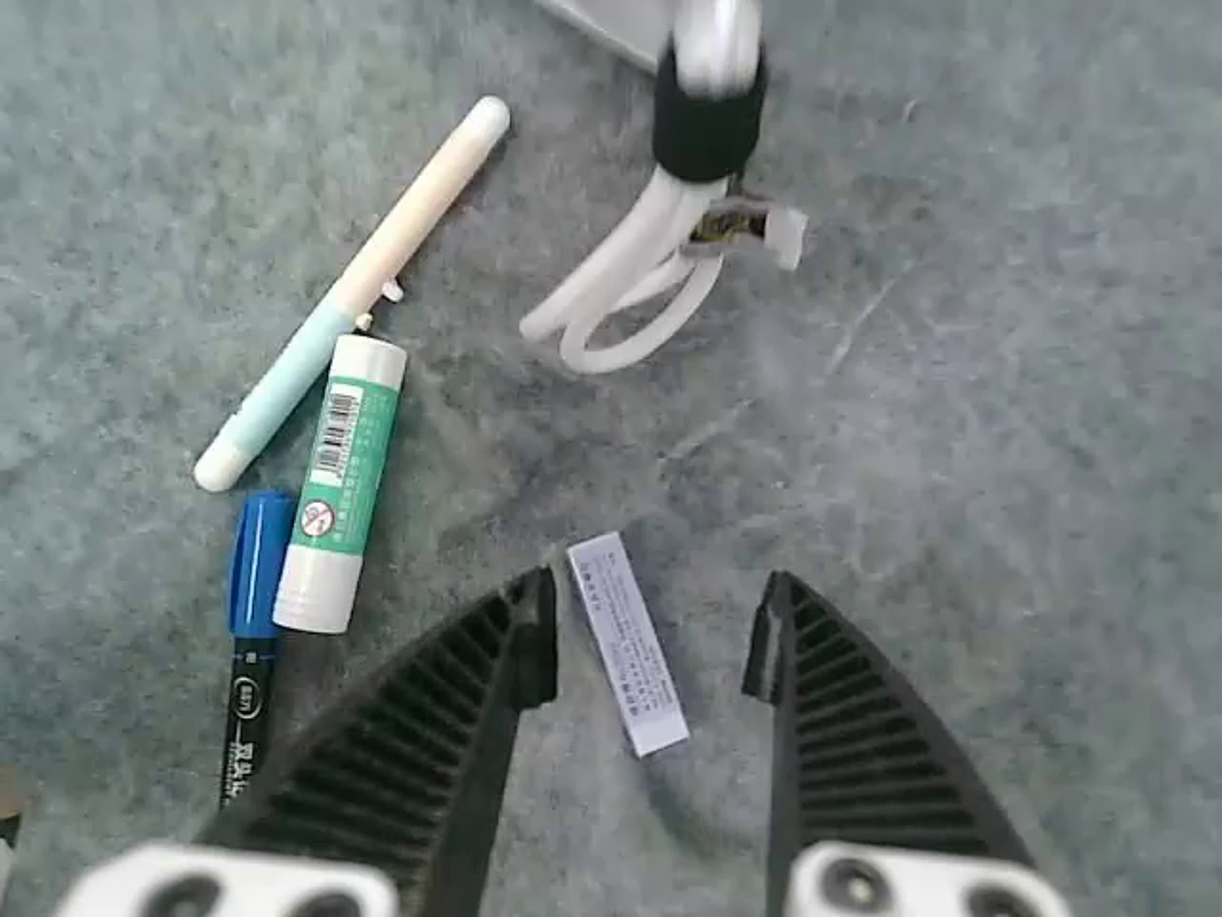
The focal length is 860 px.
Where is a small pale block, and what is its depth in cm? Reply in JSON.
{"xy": [627, 642], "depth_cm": 25.1}
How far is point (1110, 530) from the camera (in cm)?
26.8
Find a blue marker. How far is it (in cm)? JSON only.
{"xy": [251, 650], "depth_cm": 24.0}
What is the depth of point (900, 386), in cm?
27.5
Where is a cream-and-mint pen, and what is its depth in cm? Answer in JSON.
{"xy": [361, 285], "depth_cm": 26.4}
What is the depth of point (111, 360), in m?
0.265
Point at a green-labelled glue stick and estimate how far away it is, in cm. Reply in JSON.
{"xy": [342, 482], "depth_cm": 24.3}
